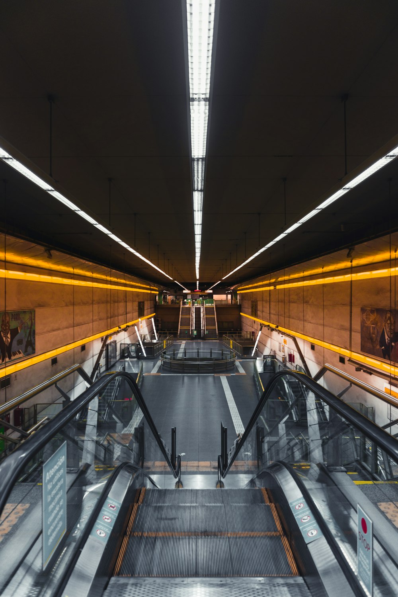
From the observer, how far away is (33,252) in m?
8.00

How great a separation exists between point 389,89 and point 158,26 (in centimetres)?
248

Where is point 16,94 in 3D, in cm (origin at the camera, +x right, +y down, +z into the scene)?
(-199, -222, 328)

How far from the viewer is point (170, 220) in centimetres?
834

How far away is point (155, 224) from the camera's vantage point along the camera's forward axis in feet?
28.8

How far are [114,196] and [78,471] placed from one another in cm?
546

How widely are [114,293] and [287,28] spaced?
660 inches

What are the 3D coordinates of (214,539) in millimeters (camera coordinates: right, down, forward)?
(122, 1913, 2391)

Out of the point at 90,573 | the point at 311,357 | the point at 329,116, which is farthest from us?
the point at 311,357

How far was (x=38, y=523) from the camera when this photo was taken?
5.15 feet

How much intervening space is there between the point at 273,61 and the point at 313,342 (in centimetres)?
1176

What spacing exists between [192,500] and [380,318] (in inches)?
288

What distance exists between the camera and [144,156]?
465 centimetres

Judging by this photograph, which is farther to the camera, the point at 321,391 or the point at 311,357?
the point at 311,357

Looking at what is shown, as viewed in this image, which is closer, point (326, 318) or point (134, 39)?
point (134, 39)

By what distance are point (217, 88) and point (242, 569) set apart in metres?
4.22

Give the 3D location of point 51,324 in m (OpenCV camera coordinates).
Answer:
(-5.14, 0.92, 10.47)

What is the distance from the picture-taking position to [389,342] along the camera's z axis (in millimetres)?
7914

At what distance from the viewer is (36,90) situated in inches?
126

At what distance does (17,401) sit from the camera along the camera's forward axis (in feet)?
11.3

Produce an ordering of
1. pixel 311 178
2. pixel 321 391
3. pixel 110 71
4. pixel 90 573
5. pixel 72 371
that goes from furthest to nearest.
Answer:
1. pixel 311 178
2. pixel 72 371
3. pixel 110 71
4. pixel 321 391
5. pixel 90 573

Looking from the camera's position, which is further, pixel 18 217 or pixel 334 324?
pixel 334 324

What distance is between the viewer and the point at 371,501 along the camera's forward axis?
1.89 meters
